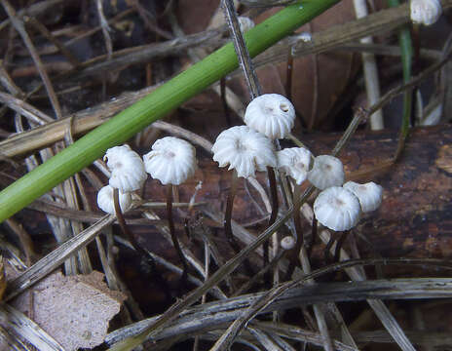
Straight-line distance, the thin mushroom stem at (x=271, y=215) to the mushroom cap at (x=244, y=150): sixteen millimetres.
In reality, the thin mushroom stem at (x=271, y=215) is one millimetre wide.
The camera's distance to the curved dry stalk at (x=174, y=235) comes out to ninety-nine millimetres.
